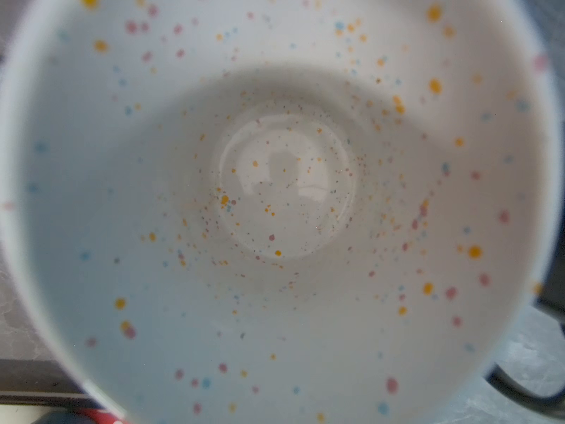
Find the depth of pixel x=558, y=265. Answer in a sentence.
The camera is separated from pixel x=558, y=265 by 2.9 inches.
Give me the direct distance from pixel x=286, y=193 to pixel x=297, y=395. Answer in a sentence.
Pixel x=297, y=395 lies at a distance from pixel x=286, y=193 of about 3.4 inches.
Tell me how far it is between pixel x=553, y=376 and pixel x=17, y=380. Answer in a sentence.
The distance of pixel x=553, y=376 from pixel x=17, y=380 is about 15.9 inches.
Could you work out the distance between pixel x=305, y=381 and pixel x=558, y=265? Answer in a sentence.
distance from pixel x=305, y=381 to pixel x=558, y=265 is roughly 3.5 inches
